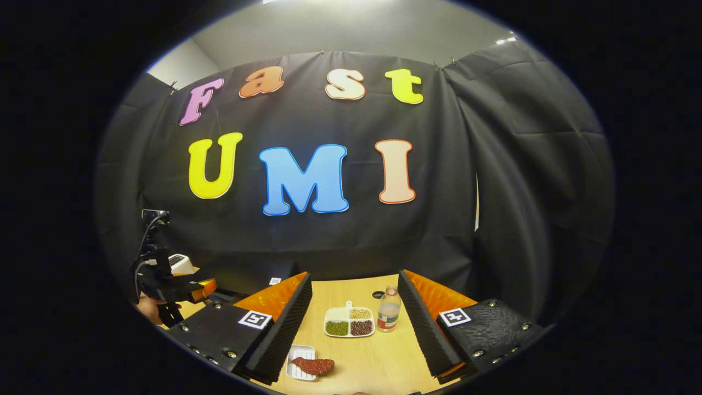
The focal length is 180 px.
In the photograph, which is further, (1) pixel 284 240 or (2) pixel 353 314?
(1) pixel 284 240

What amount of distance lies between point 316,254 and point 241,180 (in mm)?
471

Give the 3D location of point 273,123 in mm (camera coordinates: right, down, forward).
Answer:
(-326, -369, 615)

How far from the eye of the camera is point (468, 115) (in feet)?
2.162

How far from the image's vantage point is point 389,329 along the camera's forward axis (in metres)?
0.368

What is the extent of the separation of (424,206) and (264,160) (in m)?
0.710

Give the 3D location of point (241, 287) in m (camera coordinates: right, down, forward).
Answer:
(-0.308, 0.273, 0.365)

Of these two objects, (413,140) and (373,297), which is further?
(413,140)

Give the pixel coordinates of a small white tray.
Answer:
(296, 372)

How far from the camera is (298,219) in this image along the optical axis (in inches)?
26.46

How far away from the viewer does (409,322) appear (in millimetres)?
409

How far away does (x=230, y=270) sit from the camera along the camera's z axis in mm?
434

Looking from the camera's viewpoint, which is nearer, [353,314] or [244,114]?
[353,314]

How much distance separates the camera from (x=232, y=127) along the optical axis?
0.581 metres

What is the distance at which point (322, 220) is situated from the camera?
0.686 metres

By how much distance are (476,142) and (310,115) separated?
0.779 m

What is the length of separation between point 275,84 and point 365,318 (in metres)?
1.116

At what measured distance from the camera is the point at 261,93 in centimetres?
58.3
